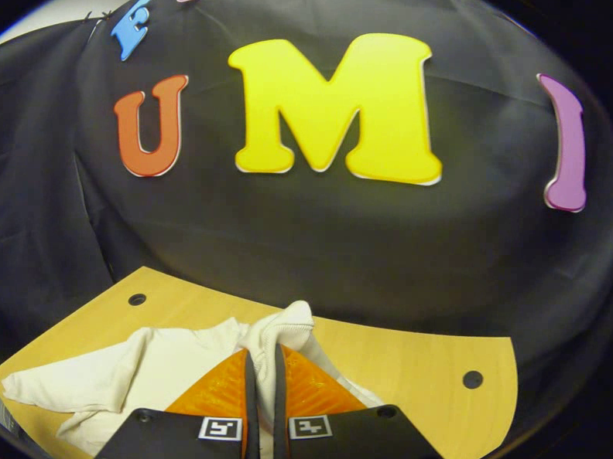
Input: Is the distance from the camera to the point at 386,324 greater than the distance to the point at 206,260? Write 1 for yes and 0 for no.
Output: 0
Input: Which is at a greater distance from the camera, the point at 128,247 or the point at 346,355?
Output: the point at 128,247
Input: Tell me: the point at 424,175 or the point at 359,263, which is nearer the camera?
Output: the point at 424,175
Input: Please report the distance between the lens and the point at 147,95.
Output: approx. 442 millimeters
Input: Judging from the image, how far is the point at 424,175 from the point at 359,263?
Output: approx. 226 millimeters
